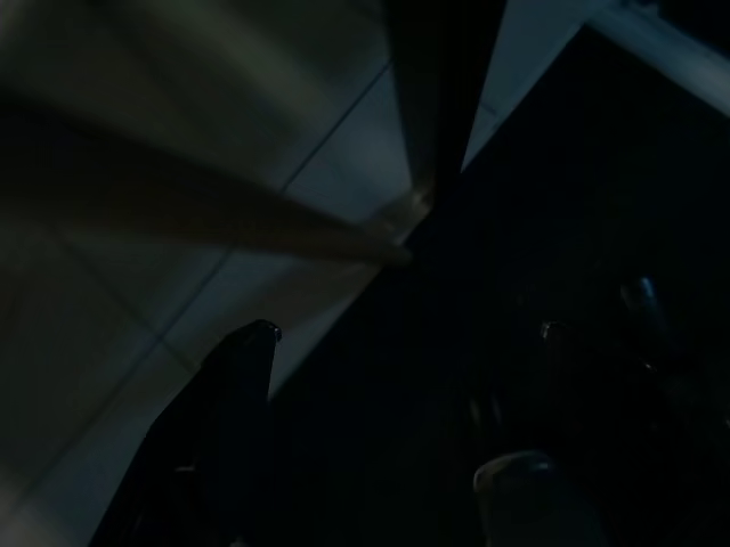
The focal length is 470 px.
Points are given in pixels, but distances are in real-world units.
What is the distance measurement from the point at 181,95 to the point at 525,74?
0.56 metres

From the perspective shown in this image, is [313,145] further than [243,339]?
Yes

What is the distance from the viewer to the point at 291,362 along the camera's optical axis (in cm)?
64.8

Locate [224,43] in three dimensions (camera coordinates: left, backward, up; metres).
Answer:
(0.249, -0.778, 0.385)

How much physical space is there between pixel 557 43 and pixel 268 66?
0.44 meters

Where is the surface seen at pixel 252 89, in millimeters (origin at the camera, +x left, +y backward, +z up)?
(194, -755, 297)

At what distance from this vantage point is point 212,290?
2.225 ft

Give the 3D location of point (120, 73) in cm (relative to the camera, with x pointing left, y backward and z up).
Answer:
(43.6, -79.5, 34.2)

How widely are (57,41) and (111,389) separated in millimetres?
614

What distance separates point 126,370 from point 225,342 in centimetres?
72.9

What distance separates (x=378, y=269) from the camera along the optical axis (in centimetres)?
64.3

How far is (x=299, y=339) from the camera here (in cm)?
64.8

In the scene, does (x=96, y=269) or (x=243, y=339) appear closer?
(x=243, y=339)

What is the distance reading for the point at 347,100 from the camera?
69.2 centimetres

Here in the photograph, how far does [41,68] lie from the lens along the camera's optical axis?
2.636 ft

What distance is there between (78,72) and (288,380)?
25.89 inches

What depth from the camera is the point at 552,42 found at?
0.64 meters

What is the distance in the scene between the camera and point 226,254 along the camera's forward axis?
2.223 feet

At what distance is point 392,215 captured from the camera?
0.65 meters

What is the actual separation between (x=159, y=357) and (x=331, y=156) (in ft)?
1.32
